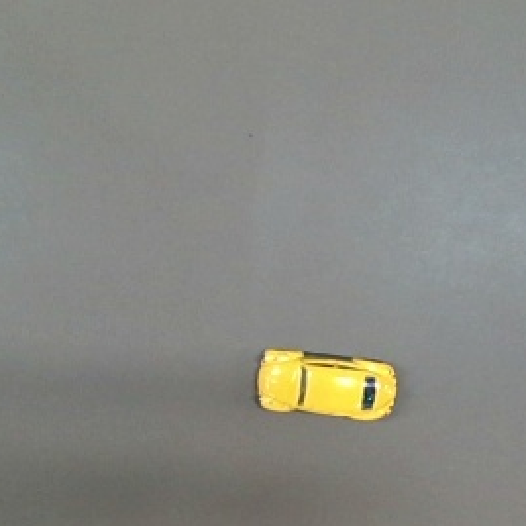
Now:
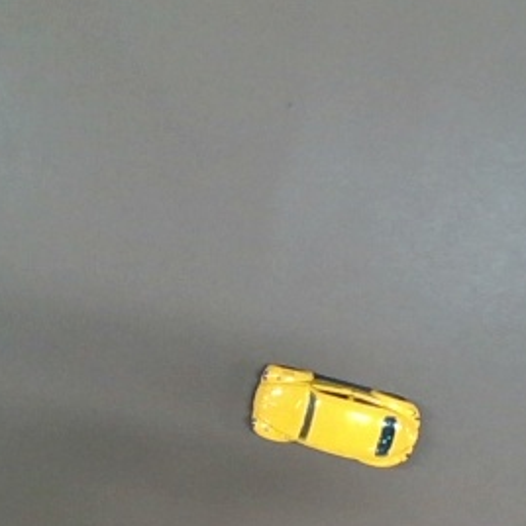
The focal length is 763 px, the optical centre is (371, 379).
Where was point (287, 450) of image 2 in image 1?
[290, 418]
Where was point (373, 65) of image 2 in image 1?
[314, 94]
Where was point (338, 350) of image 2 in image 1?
[323, 330]
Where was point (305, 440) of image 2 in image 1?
[303, 406]
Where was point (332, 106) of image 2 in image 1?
[286, 133]
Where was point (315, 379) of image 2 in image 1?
[304, 356]
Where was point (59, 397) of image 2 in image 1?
[100, 403]
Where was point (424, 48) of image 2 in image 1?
[353, 74]
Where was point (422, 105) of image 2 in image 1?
[359, 120]
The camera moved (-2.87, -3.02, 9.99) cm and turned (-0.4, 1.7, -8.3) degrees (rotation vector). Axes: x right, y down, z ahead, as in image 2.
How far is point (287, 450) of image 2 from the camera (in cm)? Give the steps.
Same point in image 1: (290, 418)
Lens distortion: small
With the camera's turn undone = (290, 418) rotated by (0.4, -1.7, 8.3) degrees = (263, 399)
Disparity in y = 399 - 450 = -51 px
Pixels from centre = 399 - 379 = 20 px
Depth = (focal length · move down - pixels from centre · move ahead) / disparity = (763 · (-3.02) - 20 · 9.99) / (-51) = (-2304.26 - 199.8) / (-51) = -2504.06 / (-51) = 49.1 cm
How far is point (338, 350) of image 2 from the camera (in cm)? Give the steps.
Same point in image 1: (323, 330)
Lens distortion: small
With the camera's turn undone = (323, 330) rotated by (0.4, -1.7, 8.3) degrees = (308, 316)
Disparity in y = 316 - 350 = -34 px
Pixels from centre = 316 - 379 = -63 px
Depth = (focal length · move down - pixels from centre · move ahead) / disparity = (763 · (-3.02) - (-63) · 9.99) / (-34) = (-2304.26 - (-629.37)) / (-34) = -1674.89 / (-34) = 49.3 cm
